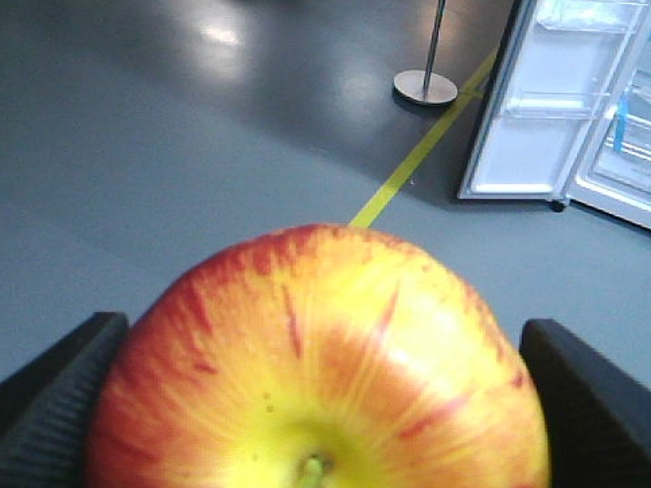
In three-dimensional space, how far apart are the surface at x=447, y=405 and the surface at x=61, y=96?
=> 2.576 metres
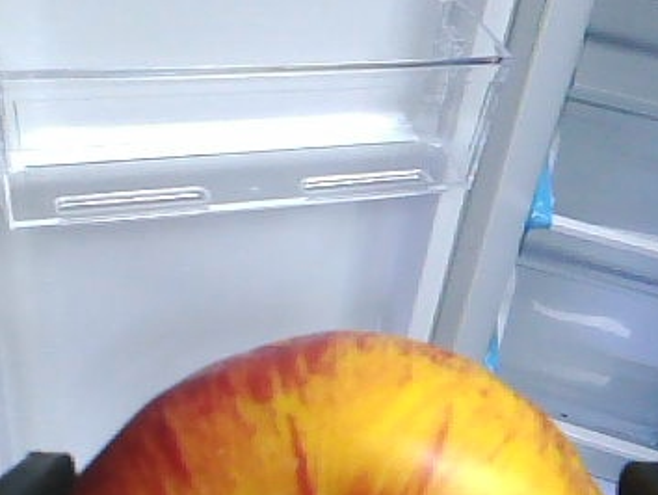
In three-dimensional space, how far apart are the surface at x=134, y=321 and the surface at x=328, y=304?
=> 0.145 metres
